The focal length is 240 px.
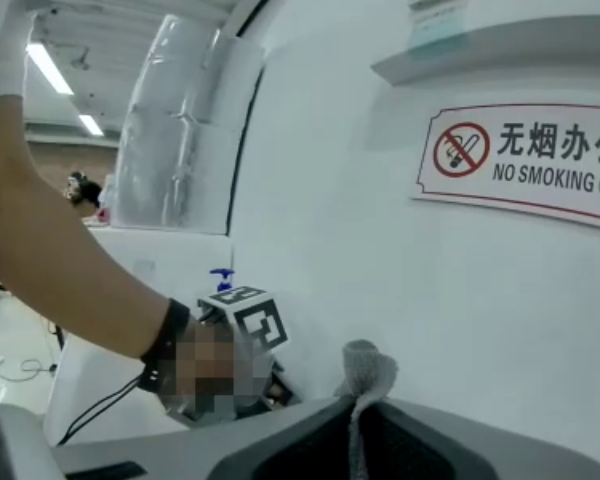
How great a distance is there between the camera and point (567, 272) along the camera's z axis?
0.383 ft

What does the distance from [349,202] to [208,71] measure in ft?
2.390

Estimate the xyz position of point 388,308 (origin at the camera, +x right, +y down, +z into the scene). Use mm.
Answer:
(106, 84, 272)

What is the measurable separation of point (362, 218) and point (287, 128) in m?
0.367

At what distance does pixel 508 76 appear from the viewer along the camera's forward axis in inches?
6.81

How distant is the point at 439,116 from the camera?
0.244 meters

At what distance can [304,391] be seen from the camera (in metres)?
0.399

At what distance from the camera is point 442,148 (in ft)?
0.776

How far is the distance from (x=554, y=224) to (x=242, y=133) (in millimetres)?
872

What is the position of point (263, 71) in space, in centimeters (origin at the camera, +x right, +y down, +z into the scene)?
(-15.9, -61.2, 82.3)

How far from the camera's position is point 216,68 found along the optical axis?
0.742m

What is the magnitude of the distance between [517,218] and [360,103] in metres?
0.311

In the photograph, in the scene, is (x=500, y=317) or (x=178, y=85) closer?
(x=500, y=317)

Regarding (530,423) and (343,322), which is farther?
(343,322)

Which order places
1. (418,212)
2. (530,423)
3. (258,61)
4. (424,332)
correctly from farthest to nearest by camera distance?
(258,61)
(418,212)
(424,332)
(530,423)

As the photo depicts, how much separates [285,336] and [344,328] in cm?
11.0

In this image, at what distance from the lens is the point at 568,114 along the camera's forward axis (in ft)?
0.398

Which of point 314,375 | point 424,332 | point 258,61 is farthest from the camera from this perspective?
point 258,61

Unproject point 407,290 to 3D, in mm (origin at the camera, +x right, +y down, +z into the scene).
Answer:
(122, 58, 253)

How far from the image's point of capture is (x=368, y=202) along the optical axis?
0.326 metres

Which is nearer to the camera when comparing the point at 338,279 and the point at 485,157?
the point at 485,157

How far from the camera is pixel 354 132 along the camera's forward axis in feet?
1.226

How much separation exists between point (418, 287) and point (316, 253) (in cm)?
20.6
